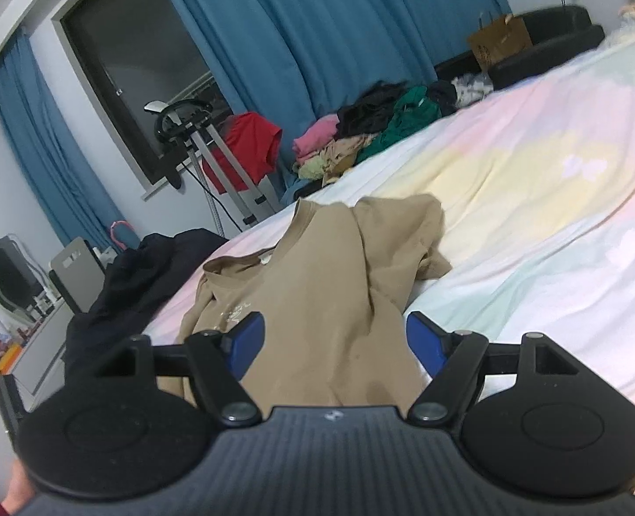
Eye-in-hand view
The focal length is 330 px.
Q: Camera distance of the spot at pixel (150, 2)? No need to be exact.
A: 50 inches.
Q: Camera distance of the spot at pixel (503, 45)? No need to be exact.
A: 42 inches.
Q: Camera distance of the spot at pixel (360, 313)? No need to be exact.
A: 12 inches.
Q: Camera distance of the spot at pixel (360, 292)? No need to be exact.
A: 13 inches.
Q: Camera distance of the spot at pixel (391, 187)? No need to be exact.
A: 19 inches.
